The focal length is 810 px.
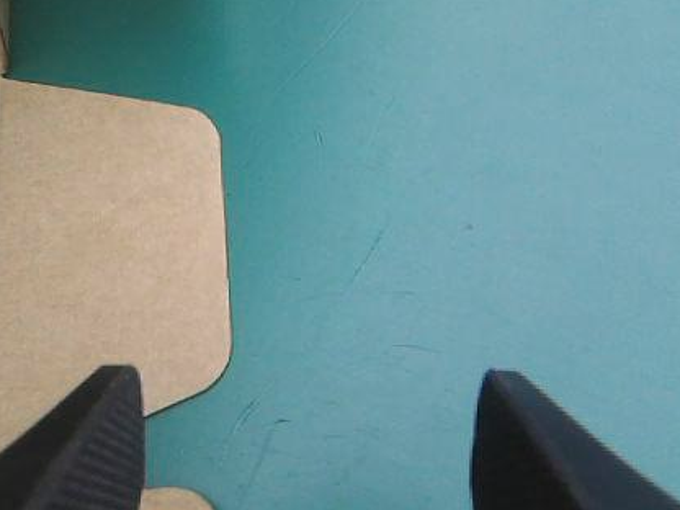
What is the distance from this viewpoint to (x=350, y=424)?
311 millimetres

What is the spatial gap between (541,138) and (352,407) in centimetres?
14.0

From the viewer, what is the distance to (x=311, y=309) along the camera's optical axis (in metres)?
0.326

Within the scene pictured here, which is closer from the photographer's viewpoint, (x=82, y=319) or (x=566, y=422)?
(x=566, y=422)

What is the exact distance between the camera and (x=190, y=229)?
13.05 inches

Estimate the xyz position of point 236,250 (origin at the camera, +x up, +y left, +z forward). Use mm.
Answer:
(2, 43, 336)

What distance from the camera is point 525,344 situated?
1.048 feet

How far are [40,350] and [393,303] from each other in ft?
0.464

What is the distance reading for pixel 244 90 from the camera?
361mm

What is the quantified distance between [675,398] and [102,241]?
23.1cm

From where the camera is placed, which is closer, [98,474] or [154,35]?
[98,474]

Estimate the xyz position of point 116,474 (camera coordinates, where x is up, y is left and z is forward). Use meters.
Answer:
(-0.029, 0.029, 0.107)

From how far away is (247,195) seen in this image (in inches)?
13.52

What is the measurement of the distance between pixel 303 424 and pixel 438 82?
160 millimetres

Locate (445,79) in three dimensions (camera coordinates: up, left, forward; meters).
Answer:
(0.079, -0.047, 0.360)

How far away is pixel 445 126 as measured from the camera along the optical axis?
1.155 feet

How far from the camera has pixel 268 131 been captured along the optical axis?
354mm

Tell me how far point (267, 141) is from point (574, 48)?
0.471 ft

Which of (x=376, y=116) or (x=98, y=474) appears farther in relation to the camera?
(x=376, y=116)

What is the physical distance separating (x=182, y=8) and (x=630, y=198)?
0.219 meters

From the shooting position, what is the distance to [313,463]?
0.307m
